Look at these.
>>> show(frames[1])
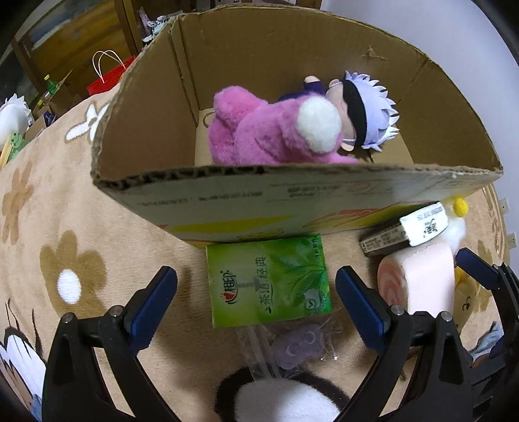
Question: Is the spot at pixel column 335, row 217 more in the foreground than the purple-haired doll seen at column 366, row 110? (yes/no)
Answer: yes

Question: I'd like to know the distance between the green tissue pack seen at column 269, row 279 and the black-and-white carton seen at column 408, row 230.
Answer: 8.6 centimetres

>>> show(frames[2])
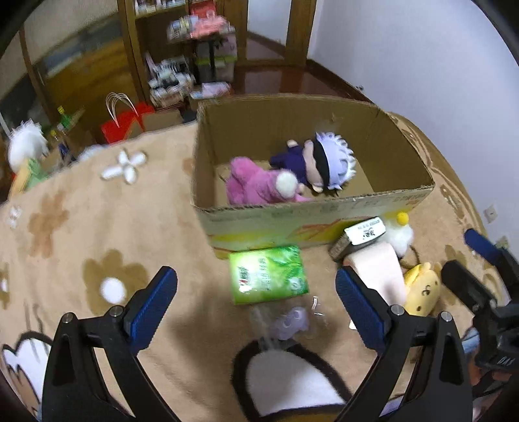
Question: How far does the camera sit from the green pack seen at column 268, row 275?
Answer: 18.9 centimetres

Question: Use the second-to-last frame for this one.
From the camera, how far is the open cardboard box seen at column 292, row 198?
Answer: 5.7 centimetres

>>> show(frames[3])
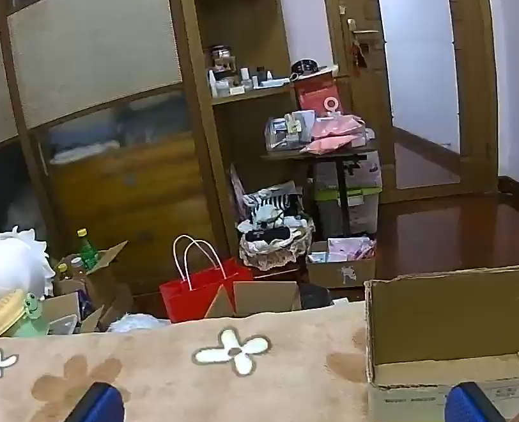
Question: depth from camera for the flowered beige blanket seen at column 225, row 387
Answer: 39.8 centimetres

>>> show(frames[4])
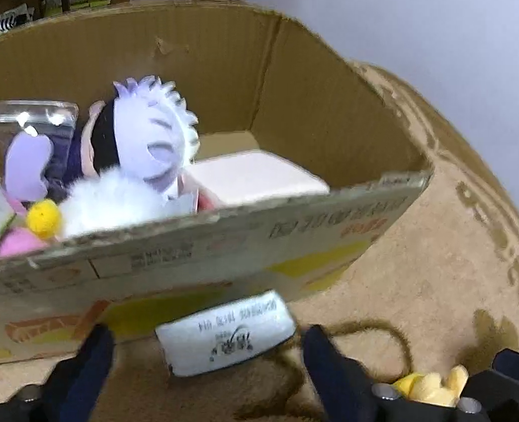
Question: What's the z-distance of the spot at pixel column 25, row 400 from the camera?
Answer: 4.8 centimetres

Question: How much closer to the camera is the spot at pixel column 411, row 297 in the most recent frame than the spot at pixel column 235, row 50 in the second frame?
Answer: 86.2 centimetres

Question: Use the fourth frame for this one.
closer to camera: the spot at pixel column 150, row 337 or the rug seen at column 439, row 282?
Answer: the spot at pixel column 150, row 337

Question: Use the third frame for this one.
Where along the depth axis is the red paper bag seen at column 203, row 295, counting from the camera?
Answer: 91.5 centimetres

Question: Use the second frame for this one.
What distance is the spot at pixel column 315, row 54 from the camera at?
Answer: 146.1 centimetres

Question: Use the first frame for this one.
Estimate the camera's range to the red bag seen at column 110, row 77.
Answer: 42.4 centimetres

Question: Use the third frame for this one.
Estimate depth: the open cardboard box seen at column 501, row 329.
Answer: 33.6 centimetres

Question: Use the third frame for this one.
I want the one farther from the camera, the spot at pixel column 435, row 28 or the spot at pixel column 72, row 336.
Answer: the spot at pixel column 435, row 28

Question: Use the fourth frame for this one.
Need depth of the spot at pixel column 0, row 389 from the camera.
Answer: 8.3 centimetres

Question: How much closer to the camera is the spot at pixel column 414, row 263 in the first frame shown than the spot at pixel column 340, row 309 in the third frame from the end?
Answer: 10.6 centimetres

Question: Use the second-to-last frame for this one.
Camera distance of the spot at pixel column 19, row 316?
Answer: 72.2 centimetres

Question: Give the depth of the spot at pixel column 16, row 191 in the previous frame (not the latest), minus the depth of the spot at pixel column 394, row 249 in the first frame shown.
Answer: 134.7 centimetres

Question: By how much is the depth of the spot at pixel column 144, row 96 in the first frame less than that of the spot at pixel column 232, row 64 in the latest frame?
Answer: 14.2 centimetres

